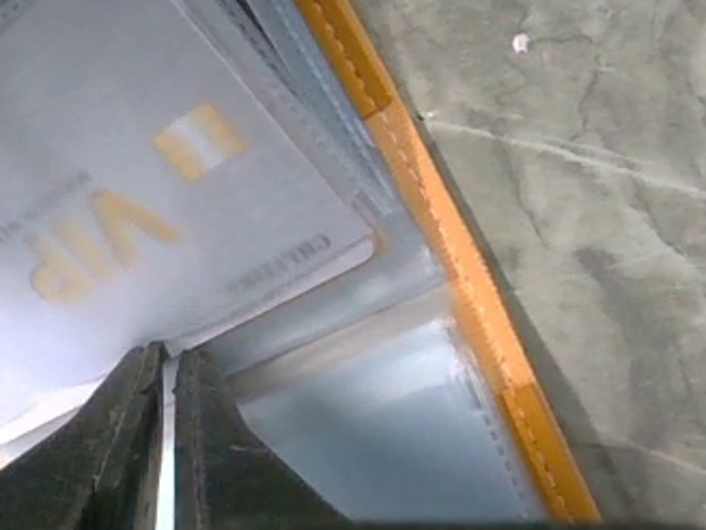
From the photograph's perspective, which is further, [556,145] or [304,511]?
[556,145]

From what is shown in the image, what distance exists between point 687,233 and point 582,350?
0.021 meters

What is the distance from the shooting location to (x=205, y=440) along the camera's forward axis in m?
0.100

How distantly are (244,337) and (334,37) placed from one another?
0.152 feet

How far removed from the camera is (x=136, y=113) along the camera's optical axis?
0.119 m

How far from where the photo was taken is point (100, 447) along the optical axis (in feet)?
0.318

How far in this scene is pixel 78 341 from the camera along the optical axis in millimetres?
141

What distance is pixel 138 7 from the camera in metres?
0.111

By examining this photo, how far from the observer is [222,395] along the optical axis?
4.72 inches

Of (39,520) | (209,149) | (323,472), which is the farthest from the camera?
(323,472)

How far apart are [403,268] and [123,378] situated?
42 mm

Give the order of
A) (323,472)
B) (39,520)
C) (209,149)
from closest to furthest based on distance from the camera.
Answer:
1. (39,520)
2. (209,149)
3. (323,472)

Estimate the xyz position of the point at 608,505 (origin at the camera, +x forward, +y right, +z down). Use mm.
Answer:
(138, 35, 33)

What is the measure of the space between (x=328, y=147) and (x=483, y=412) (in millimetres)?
43

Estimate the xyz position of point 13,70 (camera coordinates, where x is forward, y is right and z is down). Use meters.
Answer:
(0.116, -0.044, -0.025)

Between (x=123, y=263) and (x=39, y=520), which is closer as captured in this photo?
(x=39, y=520)

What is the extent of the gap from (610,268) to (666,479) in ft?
0.098

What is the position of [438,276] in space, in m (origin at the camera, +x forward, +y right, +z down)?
(0.135, 0.011, 0.002)

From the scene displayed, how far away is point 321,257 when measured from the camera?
13.2 cm

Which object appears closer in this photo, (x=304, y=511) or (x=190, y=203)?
(x=304, y=511)

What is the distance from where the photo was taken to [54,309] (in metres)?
0.138

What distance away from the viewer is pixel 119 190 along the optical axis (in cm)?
12.5

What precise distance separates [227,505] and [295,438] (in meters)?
0.063
